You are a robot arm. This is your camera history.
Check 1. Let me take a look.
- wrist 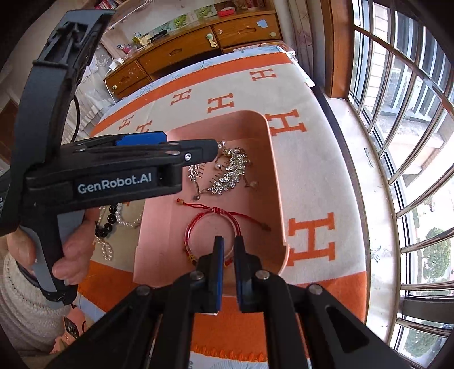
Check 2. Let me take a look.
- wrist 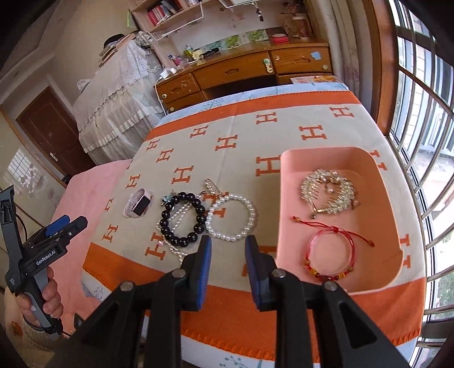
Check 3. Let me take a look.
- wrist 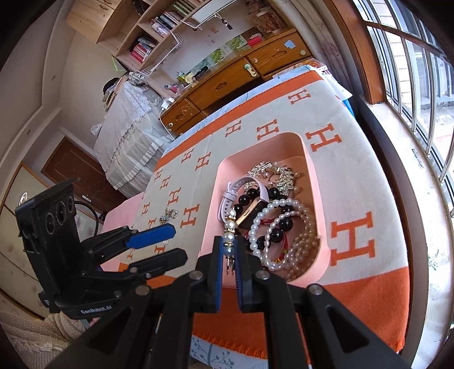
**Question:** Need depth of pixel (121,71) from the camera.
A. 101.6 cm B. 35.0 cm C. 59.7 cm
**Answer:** A

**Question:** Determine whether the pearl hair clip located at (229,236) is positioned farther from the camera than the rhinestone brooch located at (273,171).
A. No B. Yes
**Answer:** A

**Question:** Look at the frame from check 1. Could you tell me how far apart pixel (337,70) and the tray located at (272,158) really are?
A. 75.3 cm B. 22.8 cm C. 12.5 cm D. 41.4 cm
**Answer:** A

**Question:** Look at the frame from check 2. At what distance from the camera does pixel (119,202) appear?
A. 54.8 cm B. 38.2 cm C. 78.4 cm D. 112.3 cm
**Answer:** B

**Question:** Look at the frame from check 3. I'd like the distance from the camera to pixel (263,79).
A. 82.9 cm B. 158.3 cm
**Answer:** A

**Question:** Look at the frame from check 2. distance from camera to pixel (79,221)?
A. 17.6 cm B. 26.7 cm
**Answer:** A

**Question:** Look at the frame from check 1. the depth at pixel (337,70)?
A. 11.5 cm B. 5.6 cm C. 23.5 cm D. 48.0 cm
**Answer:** D

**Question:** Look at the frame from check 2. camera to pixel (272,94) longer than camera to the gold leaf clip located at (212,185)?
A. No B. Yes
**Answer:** B

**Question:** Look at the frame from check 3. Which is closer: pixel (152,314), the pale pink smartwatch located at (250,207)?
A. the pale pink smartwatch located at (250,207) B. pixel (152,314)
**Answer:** B

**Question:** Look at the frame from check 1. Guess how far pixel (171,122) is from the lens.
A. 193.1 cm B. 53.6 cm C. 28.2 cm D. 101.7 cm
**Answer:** C

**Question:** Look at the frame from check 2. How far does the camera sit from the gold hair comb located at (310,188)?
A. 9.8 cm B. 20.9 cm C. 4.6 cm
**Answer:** B

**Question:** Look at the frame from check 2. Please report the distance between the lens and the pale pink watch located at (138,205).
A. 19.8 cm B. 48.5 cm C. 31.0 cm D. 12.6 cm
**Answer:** C

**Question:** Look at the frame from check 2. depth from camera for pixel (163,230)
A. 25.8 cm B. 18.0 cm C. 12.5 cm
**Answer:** A

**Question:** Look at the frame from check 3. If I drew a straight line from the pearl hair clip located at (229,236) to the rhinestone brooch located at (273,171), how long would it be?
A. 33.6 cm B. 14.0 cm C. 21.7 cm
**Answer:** B

